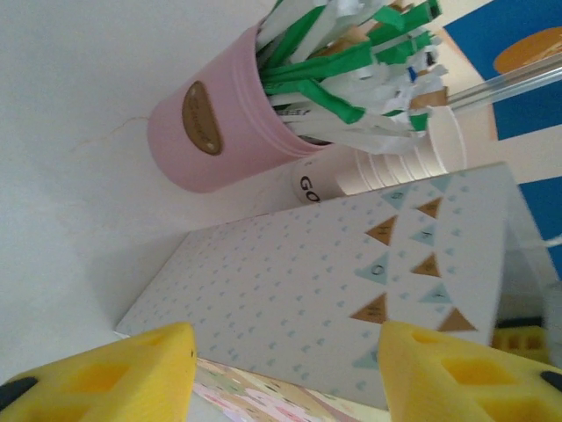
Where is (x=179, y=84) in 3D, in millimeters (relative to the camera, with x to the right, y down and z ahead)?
(-106, -131, 359)

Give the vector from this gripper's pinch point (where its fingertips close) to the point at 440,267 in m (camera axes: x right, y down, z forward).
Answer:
(0.062, -0.012, 0.043)

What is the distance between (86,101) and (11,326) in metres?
0.181

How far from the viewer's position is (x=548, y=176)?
2.370 feet

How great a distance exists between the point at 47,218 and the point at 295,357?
21.9 centimetres

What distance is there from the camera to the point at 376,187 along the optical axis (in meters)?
0.375

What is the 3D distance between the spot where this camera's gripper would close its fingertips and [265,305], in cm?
9.0

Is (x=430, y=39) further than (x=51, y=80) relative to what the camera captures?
No

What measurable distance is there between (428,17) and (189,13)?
27.0cm

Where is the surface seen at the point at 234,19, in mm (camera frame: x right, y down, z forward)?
(-60, -240, 432)

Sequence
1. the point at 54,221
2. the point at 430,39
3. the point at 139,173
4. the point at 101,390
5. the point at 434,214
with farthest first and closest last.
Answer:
the point at 139,173
the point at 54,221
the point at 430,39
the point at 434,214
the point at 101,390

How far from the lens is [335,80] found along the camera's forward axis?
0.625 ft

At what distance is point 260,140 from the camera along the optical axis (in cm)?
24.3

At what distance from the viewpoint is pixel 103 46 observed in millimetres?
308

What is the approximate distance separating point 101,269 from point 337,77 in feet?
0.753

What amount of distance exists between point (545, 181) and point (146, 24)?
0.802m

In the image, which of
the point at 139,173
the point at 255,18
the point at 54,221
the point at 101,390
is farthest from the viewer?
the point at 255,18

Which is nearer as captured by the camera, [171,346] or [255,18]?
[171,346]

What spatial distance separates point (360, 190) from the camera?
39.0 cm

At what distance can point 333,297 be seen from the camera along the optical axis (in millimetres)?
158

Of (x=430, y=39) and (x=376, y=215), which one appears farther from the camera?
(x=430, y=39)

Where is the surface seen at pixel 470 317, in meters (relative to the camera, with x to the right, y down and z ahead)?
(0.063, 0.036, 0.115)

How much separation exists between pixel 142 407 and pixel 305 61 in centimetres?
18.3

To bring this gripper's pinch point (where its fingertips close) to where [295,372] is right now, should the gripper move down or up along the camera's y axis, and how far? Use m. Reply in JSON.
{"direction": "down", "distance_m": 0.030}

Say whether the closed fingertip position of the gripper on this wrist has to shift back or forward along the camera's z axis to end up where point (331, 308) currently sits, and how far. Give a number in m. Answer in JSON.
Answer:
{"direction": "forward", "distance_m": 0.060}

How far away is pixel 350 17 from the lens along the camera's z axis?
0.186m

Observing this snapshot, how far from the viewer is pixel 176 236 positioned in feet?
1.072
